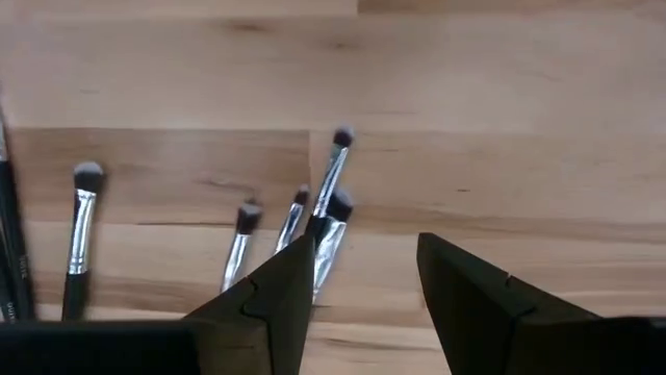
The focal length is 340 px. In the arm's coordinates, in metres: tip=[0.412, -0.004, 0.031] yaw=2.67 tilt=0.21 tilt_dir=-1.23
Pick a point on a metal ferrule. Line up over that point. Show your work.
Metal ferrule: at (338, 155)
Where the gripper would land: (377, 212)
Gap right in the image ≈ -0.017 m
Gap up in the image ≈ 0.024 m
Image right, in the arm's axes = (cos(yaw), sin(yaw)) = (cos(2.67), sin(2.67)) = (-0.891, 0.454)
Image up, in the arm's axes = (-sin(yaw), cos(yaw)) = (-0.454, -0.891)
Move = gap right × image right + gap up × image up = -0.017 × (-0.891, 0.454) + 0.024 × (-0.454, -0.891) = (0.004, -0.029) m
New position = tip + move = (0.412, -0.004) + (0.004, -0.029) = (0.416, -0.033) m
Length of the move = √(0.004² + (-0.029)²) = 0.029 m
Lined up already (within 0.02 m)? 0.029 ≥ 0.02, so no
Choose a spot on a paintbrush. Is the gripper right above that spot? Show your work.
Paintbrush: at (88, 173)
Where the gripper would land: (377, 212)
Gap right in the image ≈ -0.130 m
Gap up in the image ≈ 0.015 m
Image right, in the arm's axes = (cos(yaw), sin(yaw)) = (cos(2.67), sin(2.67)) = (-0.891, 0.454)
Image up, in the arm's axes = (-sin(yaw), cos(yaw)) = (-0.454, -0.891)
Move = gap right × image right + gap up × image up = -0.130 × (-0.891, 0.454) + 0.015 × (-0.454, -0.891) = (0.109, -0.072) m
New position = tip + move = (0.412, -0.004) + (0.109, -0.072) = (0.521, -0.076) m
Length of the move = √(0.109² + (-0.072)²) = 0.131 m
Lined up (within 0.02 m)? 0.131 ≥ 0.02, so no
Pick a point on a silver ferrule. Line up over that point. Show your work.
Silver ferrule: at (84, 199)
Where the gripper would land: (377, 212)
Gap right in the image ≈ -0.133 m
Gap up in the image ≈ 0.003 m
Image right, in the arm's axes = (cos(yaw), sin(yaw)) = (cos(2.67), sin(2.67)) = (-0.891, 0.454)
Image up, in the arm's axes = (-sin(yaw), cos(yaw)) = (-0.454, -0.891)
Move = gap right × image right + gap up × image up = -0.133 × (-0.891, 0.454) + 0.003 × (-0.454, -0.891) = (0.117, -0.063) m
New position = tip + move = (0.412, -0.004) + (0.117, -0.063) = (0.529, -0.067) m
Length of the move = √(0.117² + (-0.063)²) = 0.133 m
Lined up already (within 0.02 m)? 0.133 ≥ 0.02, so no
